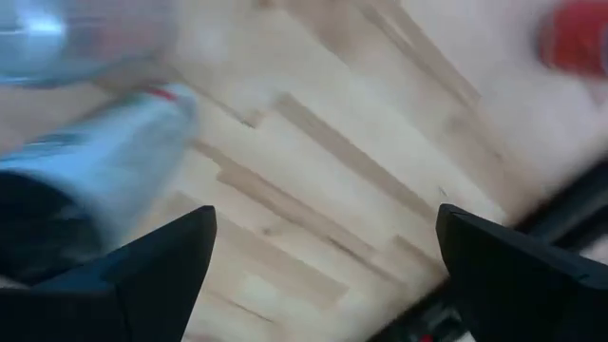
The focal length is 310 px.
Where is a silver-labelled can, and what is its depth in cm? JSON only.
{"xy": [102, 162], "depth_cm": 12.6}
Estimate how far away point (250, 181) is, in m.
0.29
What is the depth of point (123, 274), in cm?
6.2
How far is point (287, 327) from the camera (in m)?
0.39
